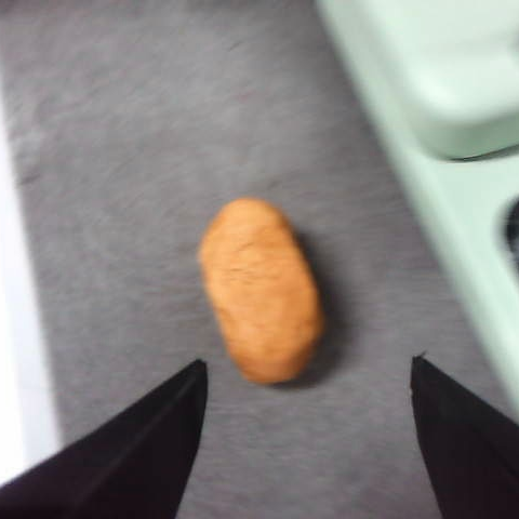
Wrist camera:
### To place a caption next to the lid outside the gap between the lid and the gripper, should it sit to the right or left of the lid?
right

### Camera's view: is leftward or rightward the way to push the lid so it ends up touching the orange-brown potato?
leftward

